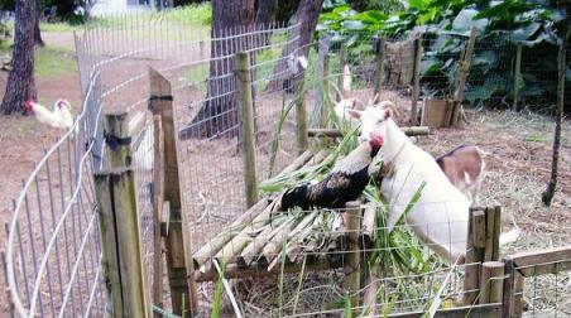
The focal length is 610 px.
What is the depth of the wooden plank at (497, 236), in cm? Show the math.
Endpoints: (497, 205), (495, 260)
Actual size ≈ 24.5 cm
Size in pixels = sqrt((497 - 495)^2 + (260 - 205)^2) = 55 px
Depth = focal length * actual size / size in pixels = 610 * 24.5 / 55 = 271.7 cm
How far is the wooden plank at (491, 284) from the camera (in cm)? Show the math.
Endpoints: (493, 261), (490, 303)
Actual size ≈ 17.4 cm
Size in pixels = sqrt((493 - 490)^2 + (303 - 261)^2) = 42 px
Depth = focal length * actual size / size in pixels = 610 * 17.4 / 42 = 252.7 cm
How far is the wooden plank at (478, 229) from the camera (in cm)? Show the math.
Endpoints: (477, 210), (478, 248)
Actual size ≈ 16.8 cm
Size in pixels = sqrt((478 - 477)^2 + (248 - 210)^2) = 38 px
Depth = focal length * actual size / size in pixels = 610 * 16.8 / 38 = 269.7 cm
